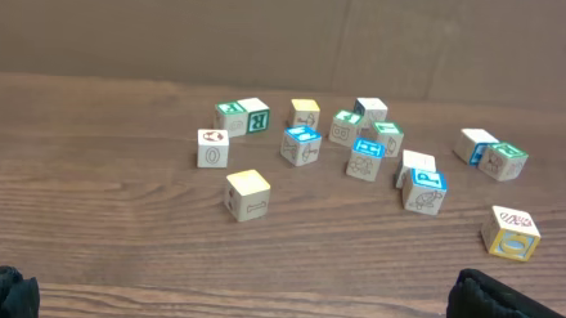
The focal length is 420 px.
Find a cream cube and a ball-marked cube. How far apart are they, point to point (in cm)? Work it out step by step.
Cream cube: at (248, 188), depth ≈ 35.1 cm
Ball-marked cube: at (426, 186), depth ≈ 37.5 cm
Difference in the image plane ≈ 16.1 cm
Depth difference = 37.5 - 35.1 = 2.4 cm
Straight-line distance = √(difference in the image plane² + depth difference²) = √(16.1² + 2.4²) = 16.3 cm
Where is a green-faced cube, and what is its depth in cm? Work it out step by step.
Location: (503, 161)
Opposite edges: (494, 178), (511, 145)
Size in the image = √((511 - 494)² + (178 - 145)²) = 37 px
Physical size ≈ 4.1 cm
Distance = focal length × physical size / size in the image = 420 × 4.1 / 37 = 46.5 cm
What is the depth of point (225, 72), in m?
0.62
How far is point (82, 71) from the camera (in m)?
0.64
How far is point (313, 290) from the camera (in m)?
0.30
